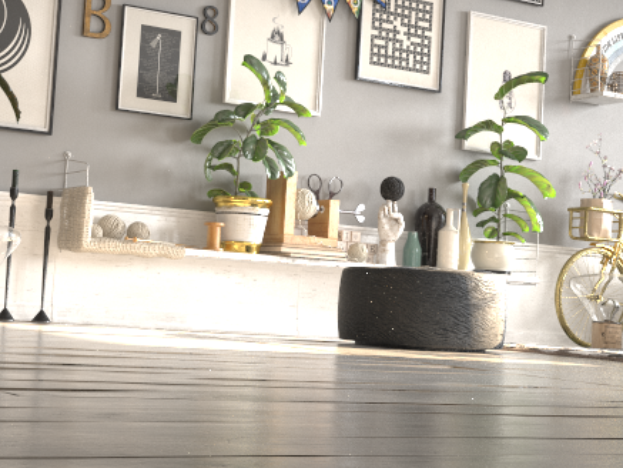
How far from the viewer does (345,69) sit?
6865mm

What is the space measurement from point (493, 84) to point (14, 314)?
3157 mm

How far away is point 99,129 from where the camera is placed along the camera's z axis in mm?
6079

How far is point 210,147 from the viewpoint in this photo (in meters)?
6.41

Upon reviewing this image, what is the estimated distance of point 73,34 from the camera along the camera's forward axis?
19.7 ft

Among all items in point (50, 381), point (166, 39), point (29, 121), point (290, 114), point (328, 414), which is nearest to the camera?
point (328, 414)

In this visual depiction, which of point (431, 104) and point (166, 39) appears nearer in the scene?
point (166, 39)

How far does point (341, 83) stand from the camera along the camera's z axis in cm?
685

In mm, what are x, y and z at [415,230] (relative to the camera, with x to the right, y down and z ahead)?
(568, -21, 7008)

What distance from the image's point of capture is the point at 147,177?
6.21 metres

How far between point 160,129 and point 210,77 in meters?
0.40

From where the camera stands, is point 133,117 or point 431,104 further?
point 431,104

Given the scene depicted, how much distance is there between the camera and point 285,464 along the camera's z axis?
1.30m

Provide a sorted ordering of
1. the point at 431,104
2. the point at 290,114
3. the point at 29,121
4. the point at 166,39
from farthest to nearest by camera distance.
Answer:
the point at 431,104, the point at 290,114, the point at 166,39, the point at 29,121

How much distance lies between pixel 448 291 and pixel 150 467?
413 cm

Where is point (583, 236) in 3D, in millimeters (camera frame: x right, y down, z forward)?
(1589, 10, 7546)

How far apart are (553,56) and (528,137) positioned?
21.7 inches

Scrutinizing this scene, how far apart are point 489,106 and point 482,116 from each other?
8cm

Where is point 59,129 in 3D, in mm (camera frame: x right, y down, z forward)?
(-1210, -503, 5967)

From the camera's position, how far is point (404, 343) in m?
5.28

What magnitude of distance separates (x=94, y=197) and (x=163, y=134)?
1.60 ft

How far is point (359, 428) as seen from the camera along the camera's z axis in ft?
5.63
